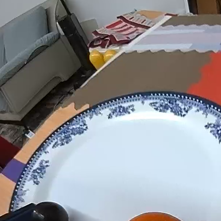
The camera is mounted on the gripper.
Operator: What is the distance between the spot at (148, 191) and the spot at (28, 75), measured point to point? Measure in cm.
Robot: Estimated: 176.8 cm.
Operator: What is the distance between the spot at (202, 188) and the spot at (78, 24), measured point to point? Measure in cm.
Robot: Estimated: 187.4 cm.
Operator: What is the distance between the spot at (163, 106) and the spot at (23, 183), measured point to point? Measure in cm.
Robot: Estimated: 15.8 cm.
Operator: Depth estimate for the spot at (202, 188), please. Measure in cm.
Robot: Looks like 14.1 cm.
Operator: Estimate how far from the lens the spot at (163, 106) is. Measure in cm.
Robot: About 22.4 cm.
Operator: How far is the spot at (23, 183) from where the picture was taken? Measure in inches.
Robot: Depth: 8.0 in.
